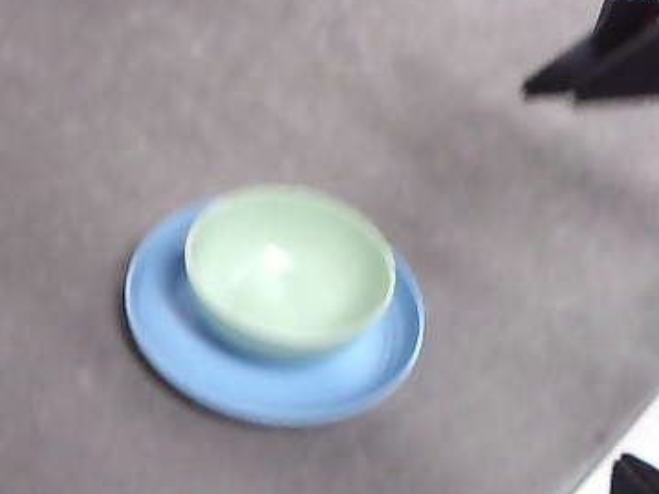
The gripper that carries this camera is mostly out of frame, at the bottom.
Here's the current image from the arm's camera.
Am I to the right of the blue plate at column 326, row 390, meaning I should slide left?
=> no
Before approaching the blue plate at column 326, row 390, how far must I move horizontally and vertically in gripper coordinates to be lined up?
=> right: 0.012m; down: 0.178m
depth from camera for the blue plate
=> 0.527m
